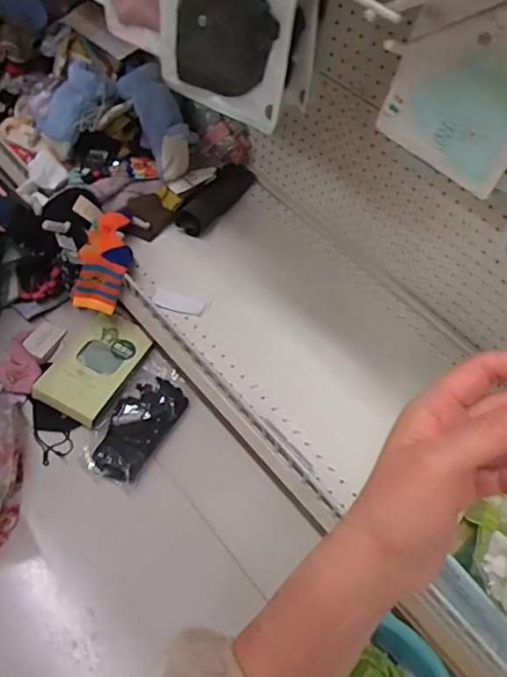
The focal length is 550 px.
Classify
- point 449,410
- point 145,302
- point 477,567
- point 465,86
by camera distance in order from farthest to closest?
point 145,302
point 477,567
point 465,86
point 449,410

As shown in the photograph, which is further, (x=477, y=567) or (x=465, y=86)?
(x=477, y=567)

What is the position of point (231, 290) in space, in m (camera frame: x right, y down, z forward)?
(-0.038, -0.084, 0.975)

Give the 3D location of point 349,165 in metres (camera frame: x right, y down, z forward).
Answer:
(0.169, -0.305, 0.974)

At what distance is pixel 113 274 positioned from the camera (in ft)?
3.136

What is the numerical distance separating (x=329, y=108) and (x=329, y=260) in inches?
10.37

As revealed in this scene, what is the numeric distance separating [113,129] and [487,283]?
0.729 m

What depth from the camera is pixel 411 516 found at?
25.9 cm

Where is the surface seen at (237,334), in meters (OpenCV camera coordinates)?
(-0.028, -0.008, 0.932)

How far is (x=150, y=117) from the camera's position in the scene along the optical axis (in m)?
1.017

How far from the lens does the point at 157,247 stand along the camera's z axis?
39.15 inches

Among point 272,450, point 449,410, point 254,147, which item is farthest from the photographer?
point 254,147

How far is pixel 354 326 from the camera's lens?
0.964 m

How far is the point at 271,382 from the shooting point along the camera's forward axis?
886 mm

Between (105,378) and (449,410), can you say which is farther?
(105,378)

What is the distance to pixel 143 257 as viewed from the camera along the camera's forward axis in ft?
3.207

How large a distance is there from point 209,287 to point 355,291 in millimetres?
261

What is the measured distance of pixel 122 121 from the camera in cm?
105.0

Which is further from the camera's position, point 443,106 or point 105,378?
point 105,378

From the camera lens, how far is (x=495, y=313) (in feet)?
2.951

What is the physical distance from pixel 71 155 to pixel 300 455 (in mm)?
712

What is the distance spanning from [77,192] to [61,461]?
487mm

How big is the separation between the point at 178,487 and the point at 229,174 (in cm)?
60.5
